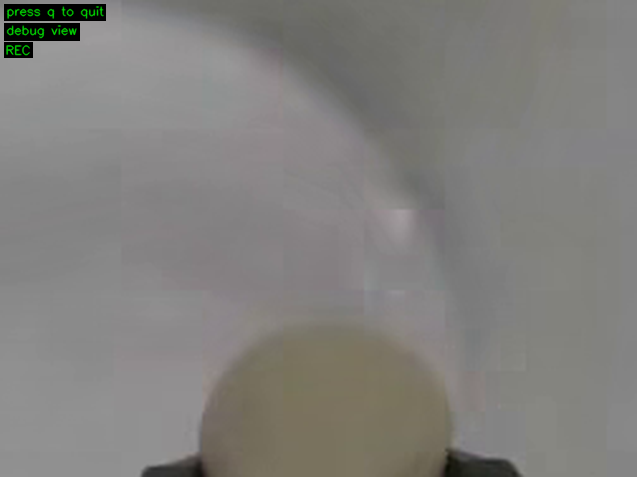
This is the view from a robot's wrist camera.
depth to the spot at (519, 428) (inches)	16
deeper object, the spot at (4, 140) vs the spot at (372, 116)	spot at (372, 116)
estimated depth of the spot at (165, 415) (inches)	14
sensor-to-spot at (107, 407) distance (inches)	14
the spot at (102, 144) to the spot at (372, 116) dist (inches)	5
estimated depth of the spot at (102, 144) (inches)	13
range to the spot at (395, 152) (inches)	16
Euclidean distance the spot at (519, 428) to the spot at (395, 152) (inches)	6
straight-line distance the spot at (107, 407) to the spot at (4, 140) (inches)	5
